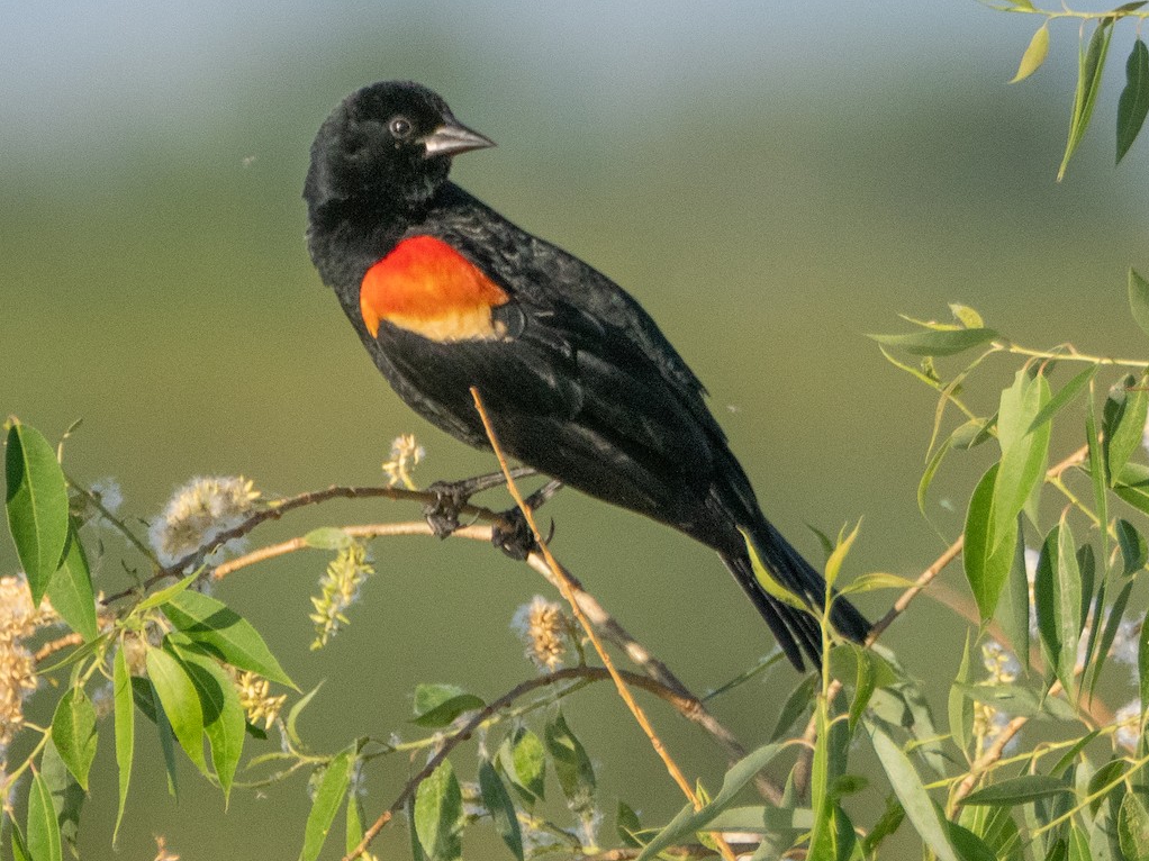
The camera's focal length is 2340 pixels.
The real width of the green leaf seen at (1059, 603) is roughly 12 millimeters.
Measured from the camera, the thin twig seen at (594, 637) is 662 millimeters away.
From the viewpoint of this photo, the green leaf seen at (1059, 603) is 630 millimeters away.
